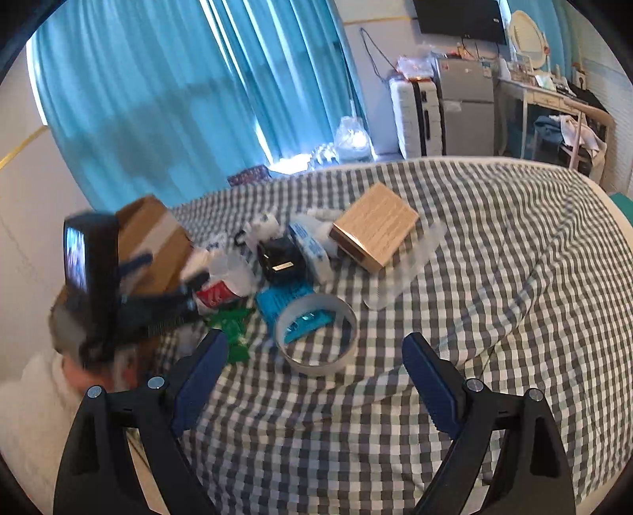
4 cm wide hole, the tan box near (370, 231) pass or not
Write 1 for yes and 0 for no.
0
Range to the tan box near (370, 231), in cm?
26.7 cm
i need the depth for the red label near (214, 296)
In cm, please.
28.3 cm
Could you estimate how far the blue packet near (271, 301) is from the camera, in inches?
11.5 in
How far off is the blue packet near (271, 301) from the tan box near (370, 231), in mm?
143 mm
